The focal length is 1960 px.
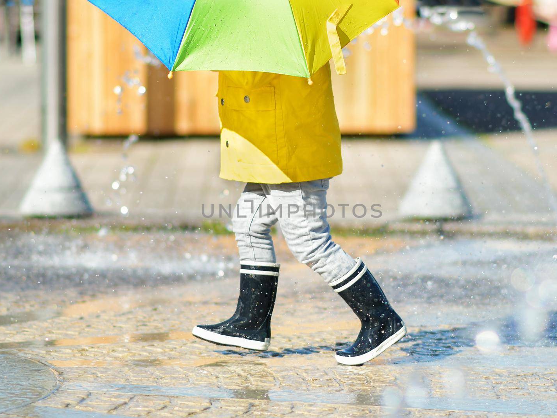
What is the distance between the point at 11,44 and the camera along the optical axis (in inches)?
1677

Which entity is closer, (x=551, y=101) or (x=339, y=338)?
(x=339, y=338)

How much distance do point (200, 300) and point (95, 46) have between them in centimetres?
1188

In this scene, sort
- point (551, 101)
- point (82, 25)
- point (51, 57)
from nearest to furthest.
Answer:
point (51, 57), point (82, 25), point (551, 101)

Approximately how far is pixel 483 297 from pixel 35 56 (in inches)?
1236

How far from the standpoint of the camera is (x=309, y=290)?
11.1 metres

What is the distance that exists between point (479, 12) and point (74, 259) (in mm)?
52154

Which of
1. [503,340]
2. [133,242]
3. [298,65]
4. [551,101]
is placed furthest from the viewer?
[551,101]

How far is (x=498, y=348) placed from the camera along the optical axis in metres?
8.88

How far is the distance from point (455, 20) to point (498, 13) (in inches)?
518

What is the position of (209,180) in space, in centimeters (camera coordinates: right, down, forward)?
(-62, -26, 1763)

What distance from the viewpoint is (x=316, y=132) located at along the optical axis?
26.0 ft

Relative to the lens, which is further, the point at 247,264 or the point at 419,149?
the point at 419,149

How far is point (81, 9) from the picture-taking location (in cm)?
2212

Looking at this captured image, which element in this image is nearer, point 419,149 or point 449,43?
point 419,149

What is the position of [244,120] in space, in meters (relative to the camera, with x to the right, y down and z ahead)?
(-0.14, -0.36, 7.94)

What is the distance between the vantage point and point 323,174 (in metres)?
7.95

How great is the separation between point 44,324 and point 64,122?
30.5 feet

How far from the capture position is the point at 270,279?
835cm

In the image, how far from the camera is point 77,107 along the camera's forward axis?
22561 millimetres

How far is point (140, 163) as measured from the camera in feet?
64.0

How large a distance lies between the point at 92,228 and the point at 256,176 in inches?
246

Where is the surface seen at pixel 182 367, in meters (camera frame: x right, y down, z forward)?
(-0.40, 0.65, 8.09)
